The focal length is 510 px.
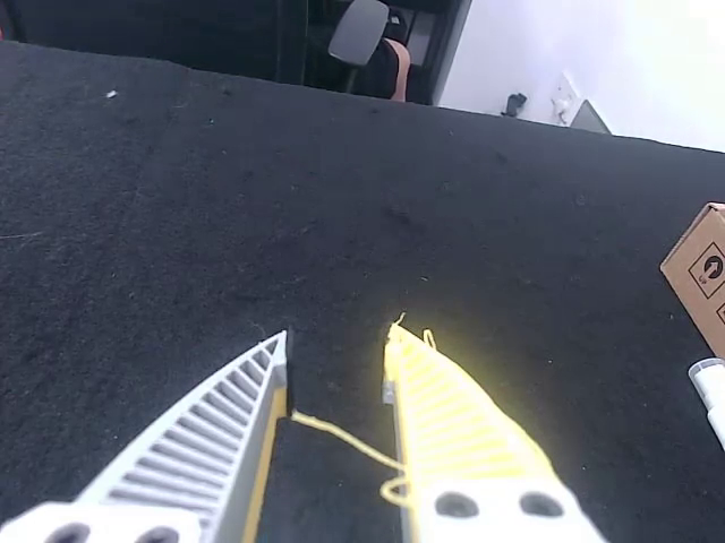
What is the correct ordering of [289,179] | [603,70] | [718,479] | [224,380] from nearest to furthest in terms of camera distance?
[224,380]
[718,479]
[289,179]
[603,70]

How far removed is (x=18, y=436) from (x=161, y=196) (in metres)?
0.148

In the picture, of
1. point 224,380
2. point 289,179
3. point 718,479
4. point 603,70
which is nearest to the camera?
point 224,380

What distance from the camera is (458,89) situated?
72.51 inches

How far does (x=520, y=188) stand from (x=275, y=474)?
0.259 metres

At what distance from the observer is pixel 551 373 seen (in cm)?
25.5

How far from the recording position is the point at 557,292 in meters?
0.295

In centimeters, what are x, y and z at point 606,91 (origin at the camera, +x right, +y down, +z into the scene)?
(67.9, -46.5, 136.7)

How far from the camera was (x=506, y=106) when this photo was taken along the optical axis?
183.5 cm

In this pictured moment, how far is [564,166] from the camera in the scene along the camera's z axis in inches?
15.44

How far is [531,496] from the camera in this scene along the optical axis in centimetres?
7.5

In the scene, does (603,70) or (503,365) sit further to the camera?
(603,70)

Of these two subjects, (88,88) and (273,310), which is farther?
(88,88)

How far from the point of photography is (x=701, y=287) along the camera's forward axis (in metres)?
0.301

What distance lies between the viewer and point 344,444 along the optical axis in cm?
21.2

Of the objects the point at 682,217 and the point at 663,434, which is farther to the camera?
the point at 682,217

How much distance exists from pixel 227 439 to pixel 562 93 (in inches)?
68.96

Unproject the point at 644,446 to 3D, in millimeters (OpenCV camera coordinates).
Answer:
(134, 81, 234)

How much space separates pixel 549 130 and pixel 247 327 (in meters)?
0.315

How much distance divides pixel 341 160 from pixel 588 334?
0.614 feet

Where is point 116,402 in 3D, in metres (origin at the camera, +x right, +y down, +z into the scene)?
(-0.094, 0.054, 0.208)

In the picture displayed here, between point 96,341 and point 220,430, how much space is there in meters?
0.157

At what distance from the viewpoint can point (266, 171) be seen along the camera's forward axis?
0.328 metres
